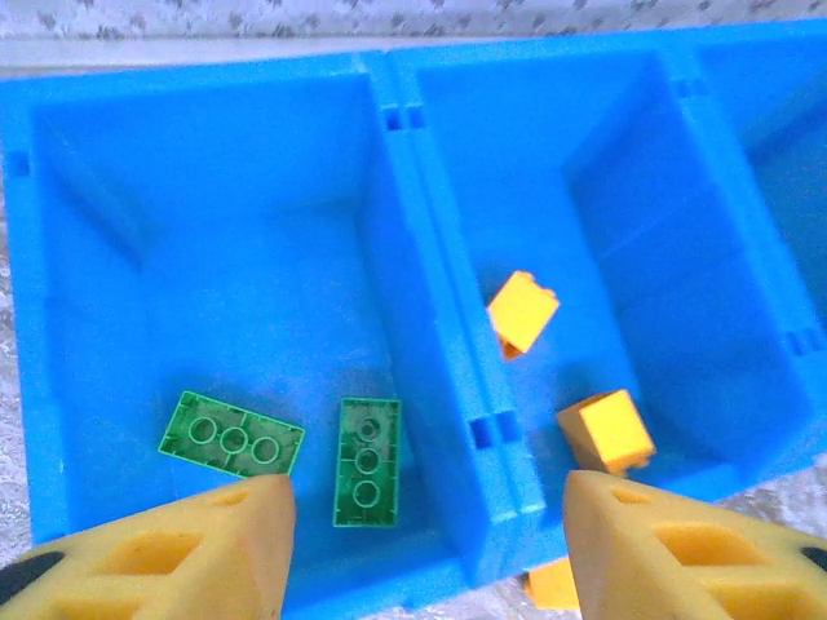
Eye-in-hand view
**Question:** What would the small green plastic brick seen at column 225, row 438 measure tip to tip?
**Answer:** 6.4 cm

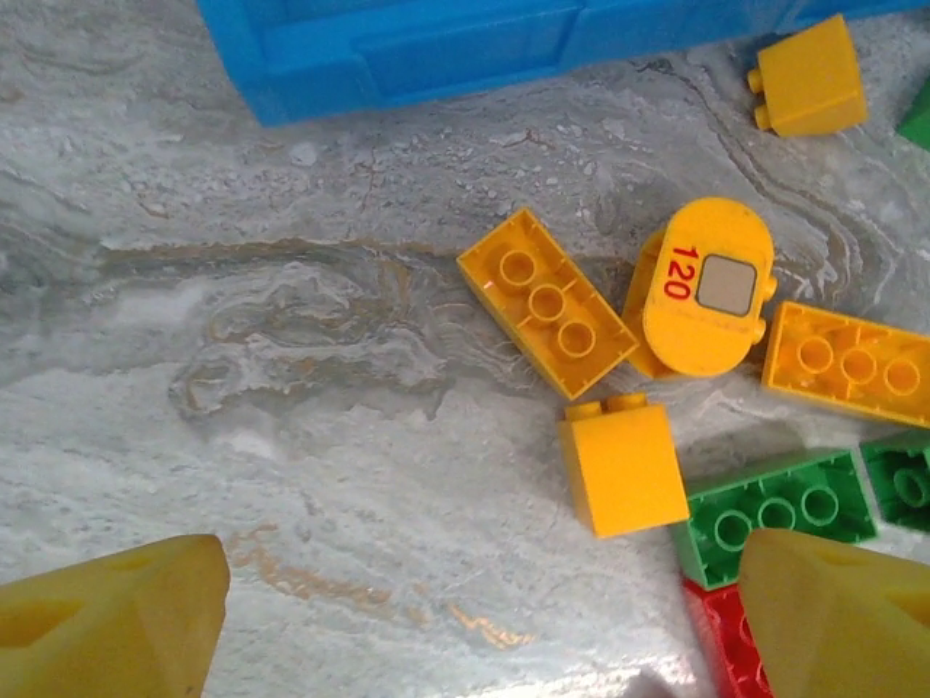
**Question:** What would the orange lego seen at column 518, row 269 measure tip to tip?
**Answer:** 6.3 cm

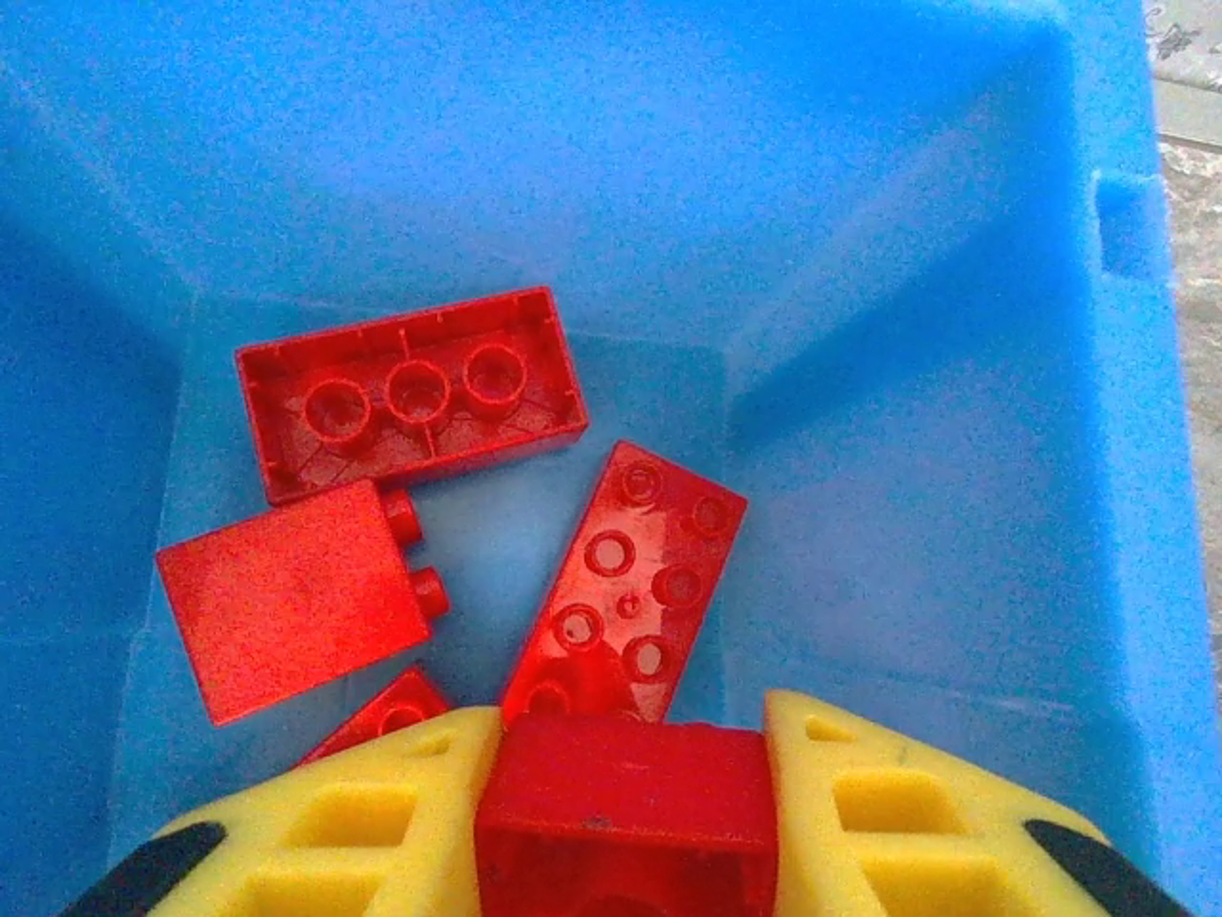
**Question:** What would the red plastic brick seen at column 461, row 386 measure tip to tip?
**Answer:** 6.4 cm

